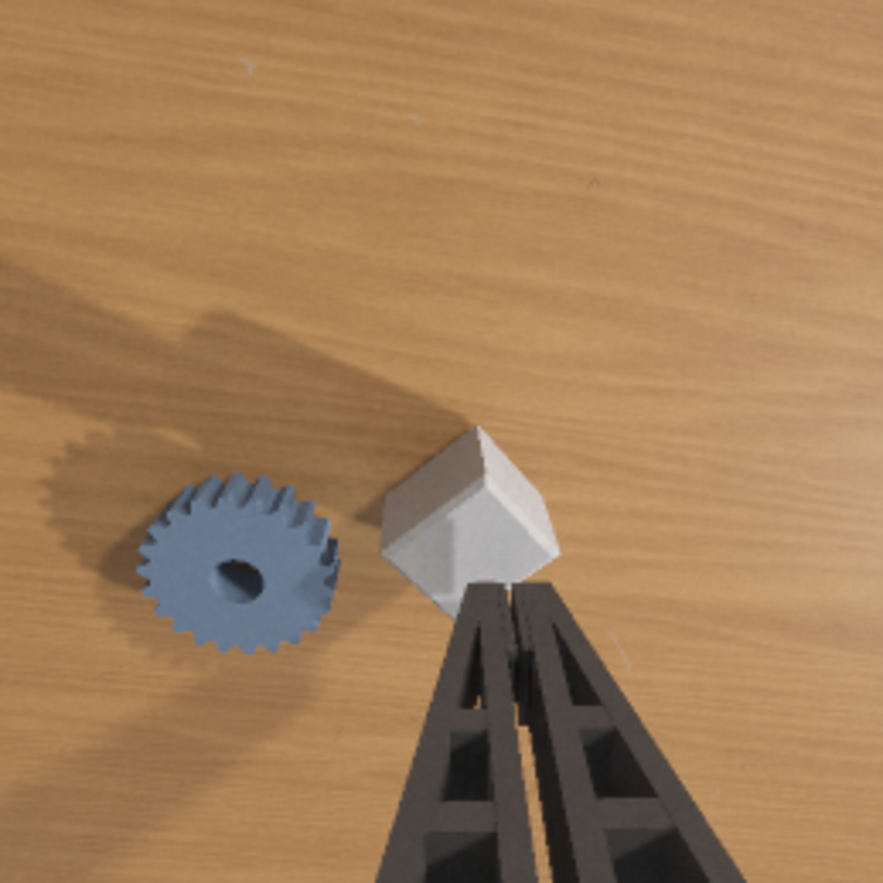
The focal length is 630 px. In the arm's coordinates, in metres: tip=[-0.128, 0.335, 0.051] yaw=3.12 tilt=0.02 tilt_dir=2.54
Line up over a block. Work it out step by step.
Block: pixel (465, 523)
Going straight down, the gripper lands at: (502, 591)
Offset right in the image ~ -0.007 m
Offset up in the image ~ 0.015 m
Image right, in the arm's axes = (cos(yaw), sin(yaw)) = (cos(3.12), sin(3.12)) = (-1.000, 0.022)
Image up, in the arm's axes = (-sin(yaw), cos(yaw)) = (-0.022, -1.000)
Move = offset right * image right + offset up * image up = -0.007 * (-1.000, 0.022) + 0.015 * (-0.022, -1.000) = (0.007, -0.015) m
New position = tip + move = (-0.128, 0.335) + (0.007, -0.015) = (-0.121, 0.320) m
Distance to move = sqrt(0.007**2 + (-0.015)**2) = 0.017 m
Lined up before moving (within 0.02 m)? 0.017 < 0.02, so yes
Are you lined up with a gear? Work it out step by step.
Gear: pixel (236, 591)
Going straight down, the gripper lands at: (502, 591)
Offset right in the image ~ -0.055 m
Offset up in the image ~ -0.010 m
Image right, in the arm's axes = (cos(yaw), sin(yaw)) = (cos(3.12), sin(3.12)) = (-1.000, 0.022)
Image up, in the arm's axes = (-sin(yaw), cos(yaw)) = (-0.022, -1.000)
Move = offset right * image right + offset up * image up = -0.055 * (-1.000, 0.022) + (-0.010) * (-0.022, -1.000) = (0.055, 0.009) m
New position = tip + move = (-0.128, 0.335) + (0.055, 0.009) = (-0.073, 0.344) m
Distance to move = sqrt(0.055**2 + 0.009**2) = 0.056 m
Lined up (within 0.02 m)? 0.056 >= 0.02, so no
